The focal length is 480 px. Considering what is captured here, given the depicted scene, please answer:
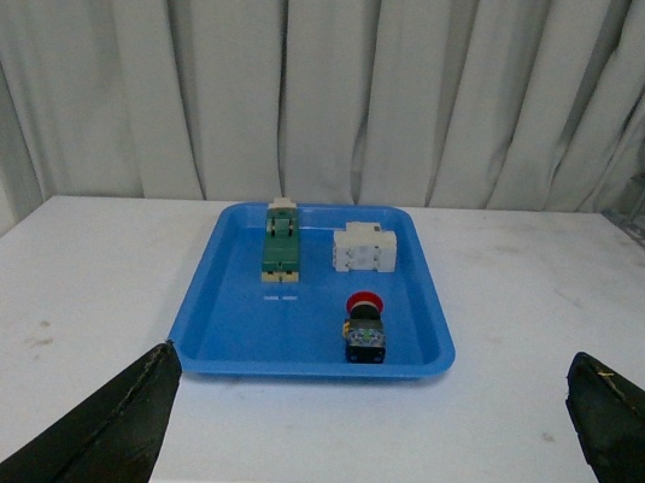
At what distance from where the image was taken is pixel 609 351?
485 millimetres

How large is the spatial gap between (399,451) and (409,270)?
0.240 meters

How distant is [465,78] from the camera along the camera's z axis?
628mm

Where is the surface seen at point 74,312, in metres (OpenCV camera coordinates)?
(-0.265, 0.076, 0.509)

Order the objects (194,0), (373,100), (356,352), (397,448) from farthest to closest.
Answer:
(373,100) > (194,0) > (356,352) > (397,448)

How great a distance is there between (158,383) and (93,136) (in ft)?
2.273

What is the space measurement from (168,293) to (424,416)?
1.013 ft

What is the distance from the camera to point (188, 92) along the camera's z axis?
651 mm

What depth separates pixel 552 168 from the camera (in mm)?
706

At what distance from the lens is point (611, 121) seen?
0.655 meters

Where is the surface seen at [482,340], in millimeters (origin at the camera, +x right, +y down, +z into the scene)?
(164, 101, 490)

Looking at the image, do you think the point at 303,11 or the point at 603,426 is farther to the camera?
the point at 303,11

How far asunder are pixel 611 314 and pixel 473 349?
187 mm

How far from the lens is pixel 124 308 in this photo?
0.517m

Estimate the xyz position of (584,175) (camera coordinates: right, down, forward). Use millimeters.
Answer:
(387, -98, 709)

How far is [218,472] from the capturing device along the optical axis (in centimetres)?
35.2

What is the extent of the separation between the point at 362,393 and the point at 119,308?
0.910 feet

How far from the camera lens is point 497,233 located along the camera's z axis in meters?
0.697

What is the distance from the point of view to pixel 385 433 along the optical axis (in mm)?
389

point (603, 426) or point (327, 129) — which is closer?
point (603, 426)

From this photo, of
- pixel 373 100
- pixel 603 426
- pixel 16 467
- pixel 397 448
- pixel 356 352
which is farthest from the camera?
pixel 373 100

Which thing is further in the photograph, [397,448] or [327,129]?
[327,129]

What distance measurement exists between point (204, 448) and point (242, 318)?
15.9 centimetres
